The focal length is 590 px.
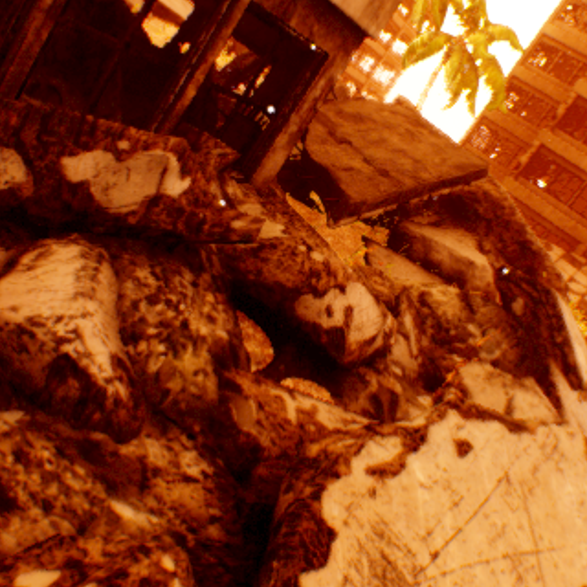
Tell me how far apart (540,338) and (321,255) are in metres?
3.39

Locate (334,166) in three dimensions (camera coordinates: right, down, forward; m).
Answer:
(0.59, -1.81, 7.98)

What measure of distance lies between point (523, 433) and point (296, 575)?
143 centimetres

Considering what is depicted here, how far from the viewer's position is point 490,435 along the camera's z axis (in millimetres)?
3073

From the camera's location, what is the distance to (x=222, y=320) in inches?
157

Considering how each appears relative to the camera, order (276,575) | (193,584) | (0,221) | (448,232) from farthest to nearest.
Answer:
(448,232)
(0,221)
(276,575)
(193,584)

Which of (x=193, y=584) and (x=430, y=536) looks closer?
(x=193, y=584)

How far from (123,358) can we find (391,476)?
1529 millimetres

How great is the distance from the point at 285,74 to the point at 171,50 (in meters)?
1.66

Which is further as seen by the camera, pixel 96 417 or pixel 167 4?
pixel 167 4

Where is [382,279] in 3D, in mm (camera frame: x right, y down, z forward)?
(1035, -199, 6729)

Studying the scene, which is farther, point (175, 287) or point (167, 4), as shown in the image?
point (167, 4)

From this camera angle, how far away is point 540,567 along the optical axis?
8.94 ft

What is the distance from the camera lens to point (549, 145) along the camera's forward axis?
2856 centimetres

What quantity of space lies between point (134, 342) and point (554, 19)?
37.7m

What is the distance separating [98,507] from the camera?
9.30 feet

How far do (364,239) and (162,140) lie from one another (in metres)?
5.49

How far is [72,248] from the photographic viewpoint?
3.27 m

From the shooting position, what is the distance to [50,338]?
2966 mm

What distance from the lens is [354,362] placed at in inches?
184

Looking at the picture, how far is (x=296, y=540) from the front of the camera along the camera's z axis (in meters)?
2.50

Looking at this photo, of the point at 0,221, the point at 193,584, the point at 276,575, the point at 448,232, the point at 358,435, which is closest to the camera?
the point at 193,584

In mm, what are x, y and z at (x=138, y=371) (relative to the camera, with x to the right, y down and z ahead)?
(-844, 398, 3408)
